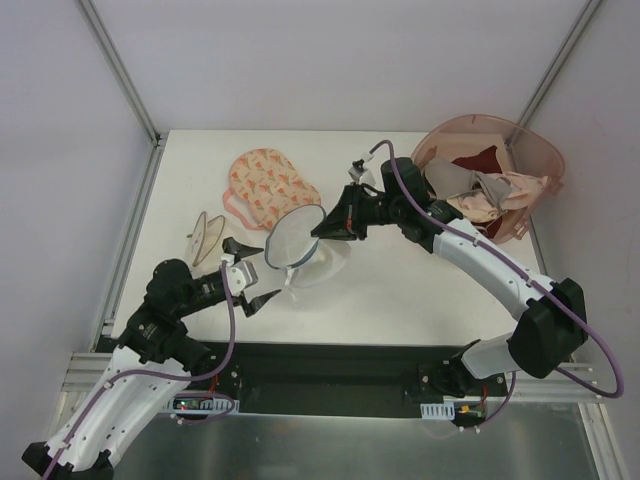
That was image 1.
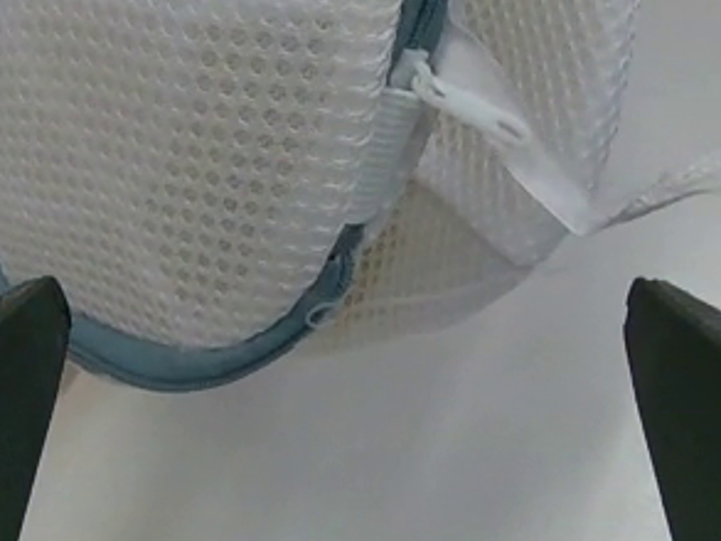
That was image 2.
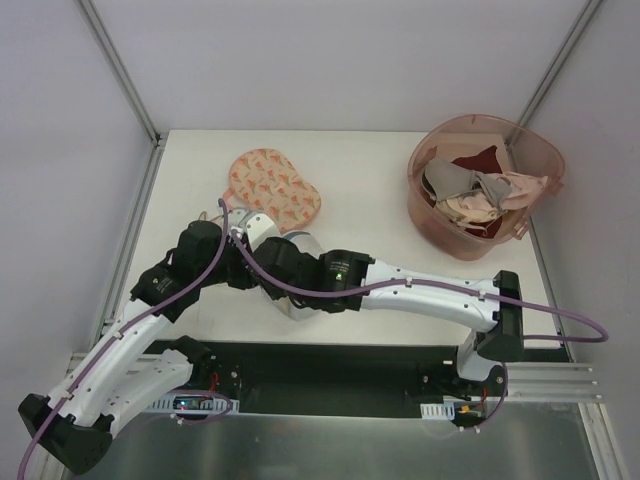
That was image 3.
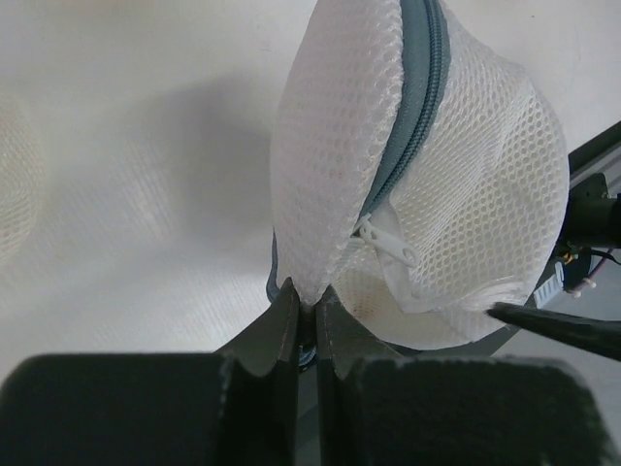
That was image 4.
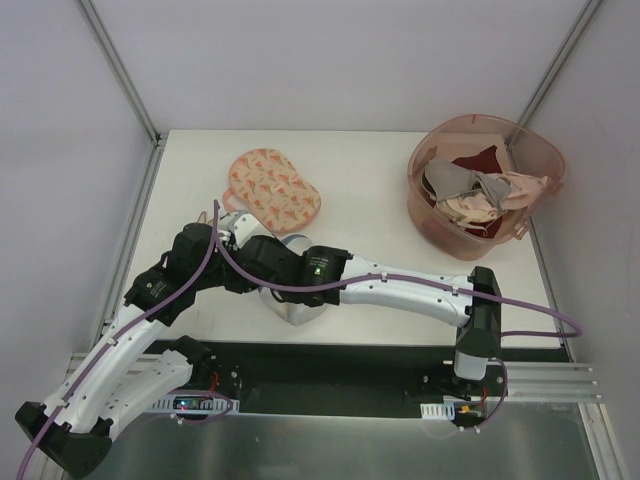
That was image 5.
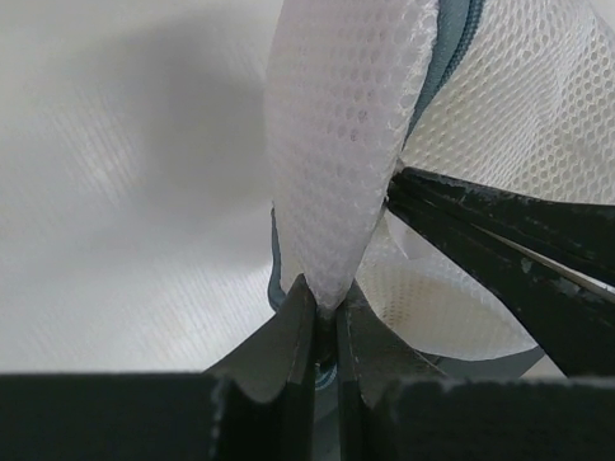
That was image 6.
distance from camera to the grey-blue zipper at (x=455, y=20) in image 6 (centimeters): 9.8
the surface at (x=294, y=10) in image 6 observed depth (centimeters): 14.4
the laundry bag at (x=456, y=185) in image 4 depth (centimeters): 14.7
